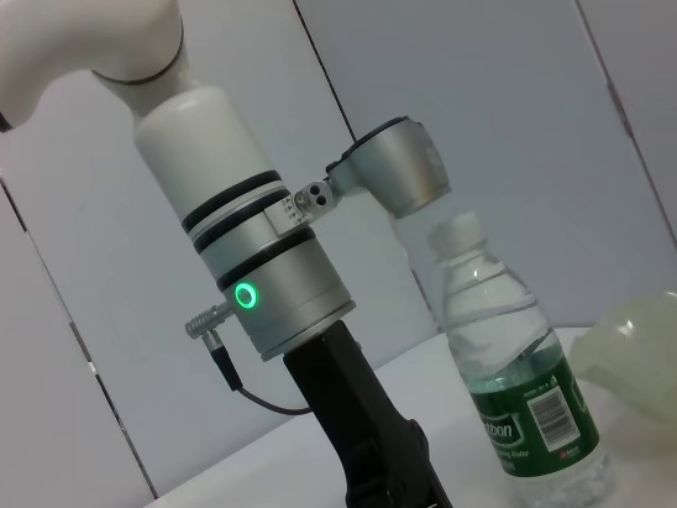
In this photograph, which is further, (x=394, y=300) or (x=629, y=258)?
(x=394, y=300)

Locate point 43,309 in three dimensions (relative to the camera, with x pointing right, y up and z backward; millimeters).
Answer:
(-312, -59, -796)

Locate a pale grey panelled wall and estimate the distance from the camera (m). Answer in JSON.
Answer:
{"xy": [451, 72], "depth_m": 0.746}

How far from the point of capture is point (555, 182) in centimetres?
68.9

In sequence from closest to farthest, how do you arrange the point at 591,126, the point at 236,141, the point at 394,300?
the point at 236,141
the point at 591,126
the point at 394,300

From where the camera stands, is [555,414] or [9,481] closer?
[555,414]

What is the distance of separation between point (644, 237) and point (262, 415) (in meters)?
0.465

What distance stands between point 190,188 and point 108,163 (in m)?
0.501

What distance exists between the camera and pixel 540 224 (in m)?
0.729

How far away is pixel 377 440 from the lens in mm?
364

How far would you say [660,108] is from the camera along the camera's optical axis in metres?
0.566

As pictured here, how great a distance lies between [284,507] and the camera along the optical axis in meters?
0.621

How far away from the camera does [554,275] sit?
2.435 ft

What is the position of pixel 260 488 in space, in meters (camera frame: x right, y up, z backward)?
(-0.072, -0.217, -0.692)

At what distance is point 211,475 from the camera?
0.801 m

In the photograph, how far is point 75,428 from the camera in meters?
0.795

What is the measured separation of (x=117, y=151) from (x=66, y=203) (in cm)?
8.1

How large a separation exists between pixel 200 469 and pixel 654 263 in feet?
1.704
